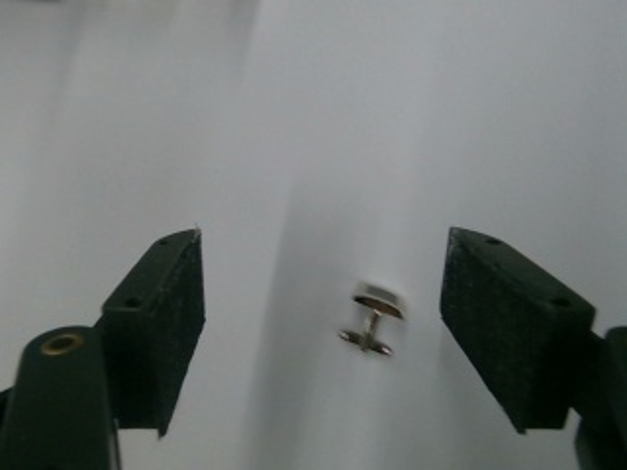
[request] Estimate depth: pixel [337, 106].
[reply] 16.2 cm
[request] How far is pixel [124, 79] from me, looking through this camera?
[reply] 17.3 cm
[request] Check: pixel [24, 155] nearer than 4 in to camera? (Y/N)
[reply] N
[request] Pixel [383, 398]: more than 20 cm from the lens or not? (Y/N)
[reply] N
